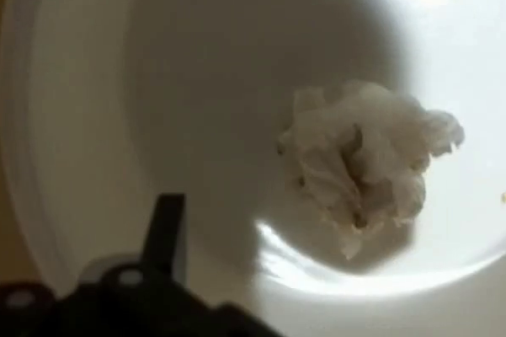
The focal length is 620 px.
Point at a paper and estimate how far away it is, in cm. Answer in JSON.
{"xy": [375, 151], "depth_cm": 19.7}
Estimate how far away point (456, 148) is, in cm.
24.0
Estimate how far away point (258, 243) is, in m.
0.244
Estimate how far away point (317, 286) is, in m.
0.250
